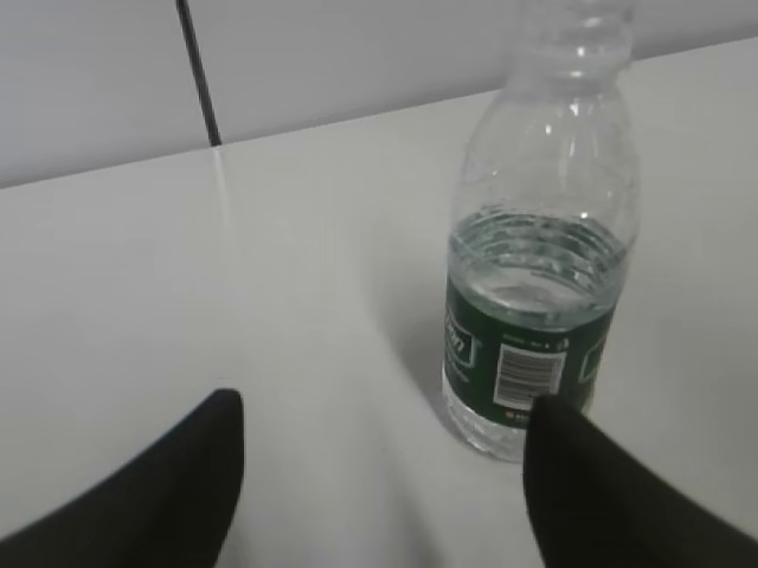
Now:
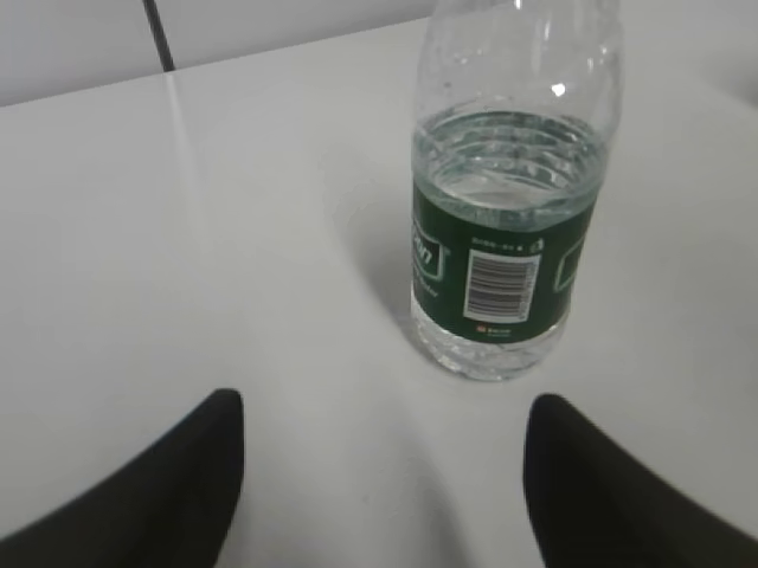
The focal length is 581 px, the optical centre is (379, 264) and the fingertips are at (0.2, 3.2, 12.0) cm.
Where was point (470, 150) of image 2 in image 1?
[499, 247]
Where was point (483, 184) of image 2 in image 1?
[511, 279]
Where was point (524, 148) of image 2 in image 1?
[549, 247]
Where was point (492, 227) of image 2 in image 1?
[521, 326]
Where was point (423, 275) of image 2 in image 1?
[455, 360]
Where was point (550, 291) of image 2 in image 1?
[575, 382]
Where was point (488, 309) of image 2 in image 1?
[517, 397]
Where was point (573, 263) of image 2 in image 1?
[596, 358]
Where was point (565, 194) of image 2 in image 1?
[588, 298]
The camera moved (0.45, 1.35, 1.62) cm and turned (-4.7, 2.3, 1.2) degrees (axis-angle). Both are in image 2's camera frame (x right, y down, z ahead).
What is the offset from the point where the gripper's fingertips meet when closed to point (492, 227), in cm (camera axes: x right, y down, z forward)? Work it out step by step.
In image 1: (521, 326)
Lens distortion: small
Corrected for the turn = (521, 326) rotated by (4.7, -2.3, -1.2) degrees = (497, 275)
Shift in y = 275 - 227 = 48 px
Pixels from centre = 275 - 264 = 11 px
Depth = (focal length * move down - pixels from centre * move ahead) / shift = (581 * 1.35 - 11 * 1.62) / 48 = (784.35 - 17.82) / 48 = 766.53 / 48 = 16.0 cm
Right of the camera = (x - centre x) * depth / focal length = (492 - 379) * 16.0 / 581 = 3.1 cm
Down from the camera = (y - centre y) * depth / focal length = (227 - 264) * 16.0 / 581 = -1.0 cm
Offset = (right, down, depth) - fingertips = (3.1, -1.0, 16.0) - (0.2, 3.2, 12.0) = (2.9, -4.2, 4.0) cm
Between the fingers? no
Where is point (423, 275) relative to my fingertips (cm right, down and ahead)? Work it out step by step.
In image 1: (455, 360)
Lens distortion: small
Corrected for the turn = (455, 360) rotated by (4.7, -2.3, -1.2) degrees = (432, 310)
Shift in y = 310 - 275 = 35 px
Pixels from centre = 310 - 264 = 46 px
Depth = (focal length * move down - pixels from centre * move ahead) / shift = (581 * 1.35 - 46 * 1.62) / 35 = (784.35 - 74.52) / 35 = 709.83 / 35 = 20.3 cm
Right of the camera = (x - centre x) * depth / focal length = (423 - 379) * 20.3 / 581 = 1.5 cm
Down from the camera = (y - centre y) * depth / focal length = (275 - 264) * 20.3 / 581 = 0.4 cm
Offset = (right, down, depth) - fingertips = (1.5, 0.4, 20.3) - (0.2, 3.2, 12.0) = (1.3, -2.8, 8.3) cm
Between the fingers? no
